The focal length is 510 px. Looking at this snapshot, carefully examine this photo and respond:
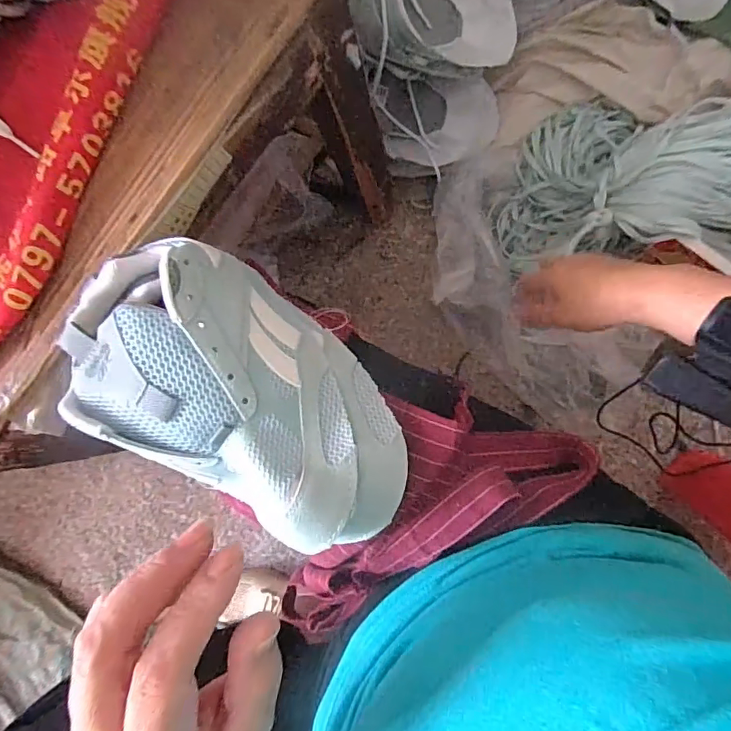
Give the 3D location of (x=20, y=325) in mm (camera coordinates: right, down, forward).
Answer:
(-234, -27, 350)

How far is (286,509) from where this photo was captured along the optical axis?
299 millimetres

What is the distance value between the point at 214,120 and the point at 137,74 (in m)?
0.057

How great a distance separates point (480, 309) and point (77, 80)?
52.0cm

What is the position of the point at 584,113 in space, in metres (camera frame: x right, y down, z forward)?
(0.290, -0.334, 0.682)

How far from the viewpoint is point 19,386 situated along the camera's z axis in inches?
14.16

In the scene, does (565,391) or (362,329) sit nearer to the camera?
(565,391)

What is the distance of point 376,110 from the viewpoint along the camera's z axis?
707mm

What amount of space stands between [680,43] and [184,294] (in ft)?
2.409

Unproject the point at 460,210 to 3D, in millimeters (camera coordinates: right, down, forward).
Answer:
(125, -204, 679)

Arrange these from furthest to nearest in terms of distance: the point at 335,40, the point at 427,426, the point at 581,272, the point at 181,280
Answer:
1. the point at 581,272
2. the point at 335,40
3. the point at 427,426
4. the point at 181,280

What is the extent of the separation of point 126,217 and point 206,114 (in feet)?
0.283

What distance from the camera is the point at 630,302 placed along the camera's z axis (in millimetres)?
401

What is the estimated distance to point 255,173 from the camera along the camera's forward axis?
22.95 inches

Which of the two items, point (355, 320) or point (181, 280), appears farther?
point (355, 320)

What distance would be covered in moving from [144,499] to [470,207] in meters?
0.681

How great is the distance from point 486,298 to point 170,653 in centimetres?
59.8

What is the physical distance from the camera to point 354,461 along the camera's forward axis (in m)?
0.316

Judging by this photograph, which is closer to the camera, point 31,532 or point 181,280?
point 181,280

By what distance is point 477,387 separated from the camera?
0.774 metres

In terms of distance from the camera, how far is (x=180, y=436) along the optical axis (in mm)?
312

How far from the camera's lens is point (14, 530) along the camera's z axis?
0.869 meters

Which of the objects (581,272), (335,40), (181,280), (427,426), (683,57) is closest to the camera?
(181,280)
